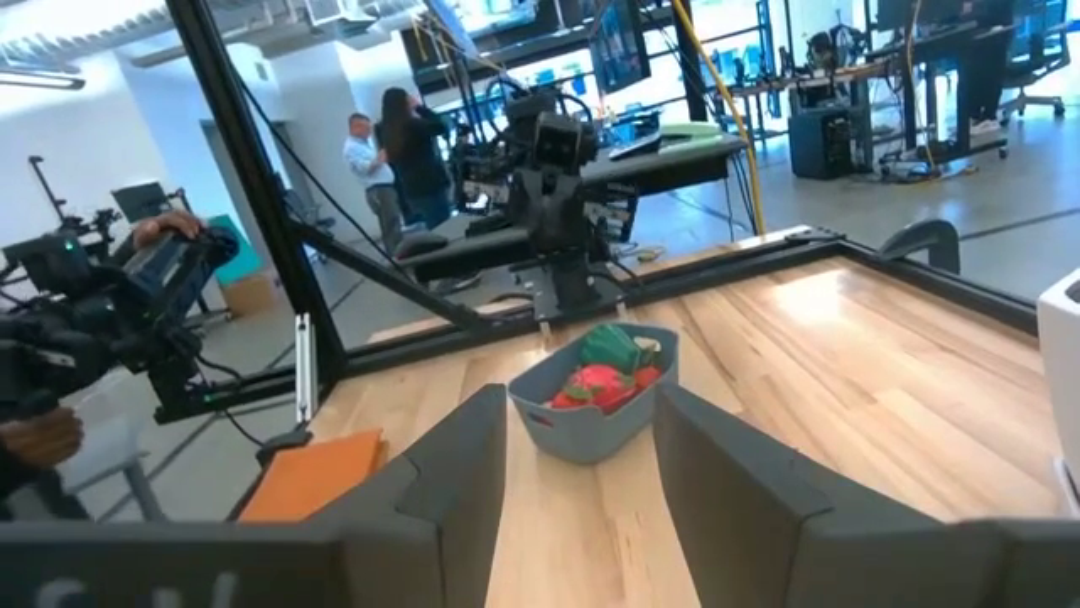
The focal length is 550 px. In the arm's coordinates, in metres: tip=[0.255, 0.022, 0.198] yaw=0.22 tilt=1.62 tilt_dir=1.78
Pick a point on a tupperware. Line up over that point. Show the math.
Tupperware: pixel (594, 411)
Where the gripper would land: below the picture
Gap right in the picture ≈ -0.008 m
Gap up in the picture ≈ 0.288 m
Picture right, in the arm's axes = (cos(yaw), sin(yaw)) = (cos(0.22), sin(0.22)) = (0.976, 0.218)
Picture up, in the arm's axes = (-sin(yaw), cos(yaw)) = (-0.218, 0.976)
Move = gap right * picture right + gap up * picture up = -0.008 * (0.976, 0.218) + 0.288 * (-0.218, 0.976) = (-0.071, 0.279) m
Goal = tip + move = (0.255, 0.022) + (-0.071, 0.279) = (0.184, 0.301) m
Length of the move = sqrt((-0.071)^2 + 0.279^2) = 0.288 m
Lined up already (within 0.02 m)? 0.288 >= 0.02, so no
